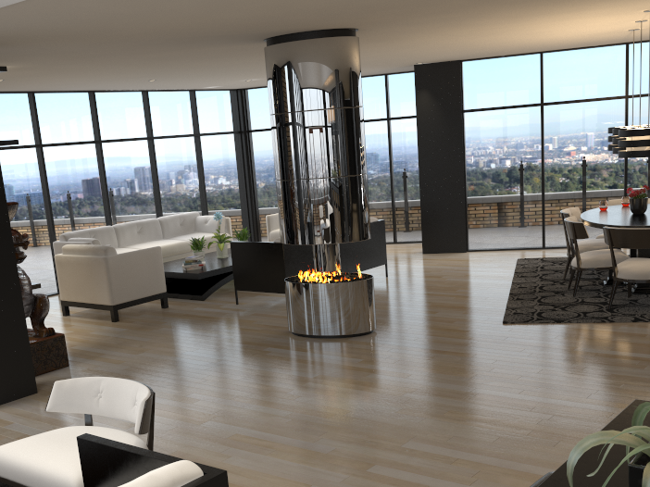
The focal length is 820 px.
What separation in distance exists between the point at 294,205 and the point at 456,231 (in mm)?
5203

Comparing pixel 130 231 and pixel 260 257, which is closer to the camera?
pixel 260 257

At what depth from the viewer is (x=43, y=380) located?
6.91 meters

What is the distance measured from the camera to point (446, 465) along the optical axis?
4.51 metres

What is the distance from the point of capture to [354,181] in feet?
24.4

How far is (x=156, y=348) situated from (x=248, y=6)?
137 inches

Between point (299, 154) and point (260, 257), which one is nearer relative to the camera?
point (299, 154)

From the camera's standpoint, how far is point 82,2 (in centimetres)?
500

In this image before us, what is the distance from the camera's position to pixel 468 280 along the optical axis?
32.8 ft

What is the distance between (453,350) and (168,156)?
24.3ft

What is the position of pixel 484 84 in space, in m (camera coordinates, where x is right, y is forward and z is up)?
(2.26, 11.98, 2.23)

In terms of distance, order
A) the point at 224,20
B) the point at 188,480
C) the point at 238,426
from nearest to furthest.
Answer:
the point at 188,480 < the point at 238,426 < the point at 224,20

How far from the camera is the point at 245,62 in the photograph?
9593 millimetres

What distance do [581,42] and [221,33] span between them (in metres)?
5.62

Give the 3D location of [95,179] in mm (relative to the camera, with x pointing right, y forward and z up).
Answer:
(-3315, 11895, 923)

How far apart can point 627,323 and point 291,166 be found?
11.0 feet

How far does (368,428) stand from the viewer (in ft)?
17.0

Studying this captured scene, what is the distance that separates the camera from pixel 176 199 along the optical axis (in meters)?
13.1

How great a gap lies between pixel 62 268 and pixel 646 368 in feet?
21.4

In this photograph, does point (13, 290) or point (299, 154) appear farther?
point (299, 154)

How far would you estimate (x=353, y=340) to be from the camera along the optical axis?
24.6 ft

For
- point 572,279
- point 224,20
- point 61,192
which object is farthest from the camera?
point 61,192

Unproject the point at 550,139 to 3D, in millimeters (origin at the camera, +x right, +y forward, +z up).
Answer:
(3170, 11842, 1446)
